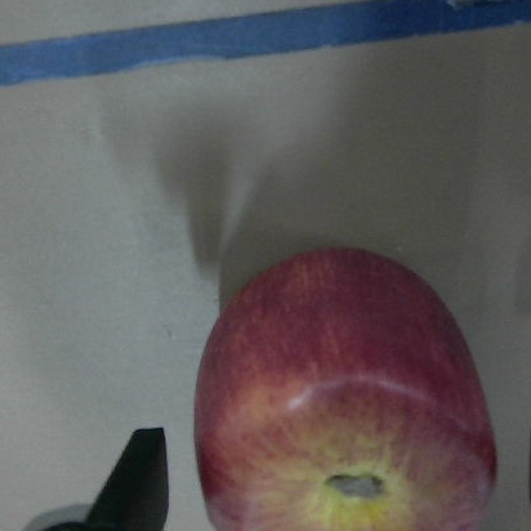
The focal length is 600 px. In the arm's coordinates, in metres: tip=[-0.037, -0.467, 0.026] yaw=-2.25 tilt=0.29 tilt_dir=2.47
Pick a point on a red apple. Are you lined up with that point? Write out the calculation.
Red apple: pixel (342, 420)
Where the gripper would land: (345, 438)
Error right in the picture ≈ -0.003 m
Error up in the picture ≈ 0.030 m
Picture right, in the arm's axes = (cos(yaw), sin(yaw)) = (cos(-2.25), sin(-2.25)) = (-0.628, -0.778)
Picture up, in the arm's axes = (-sin(yaw), cos(yaw)) = (0.778, -0.628)
Move = error right × picture right + error up × picture up = -0.003 × (-0.628, -0.778) + 0.030 × (0.778, -0.628) = (0.025, -0.017) m
Goal = tip + move = (-0.037, -0.467) + (0.025, -0.017) = (-0.012, -0.484) m
Length of the move = √(0.025² + (-0.017)²) = 0.030 m
Lined up (within 0.02 m)? 0.030 ≥ 0.02, so no
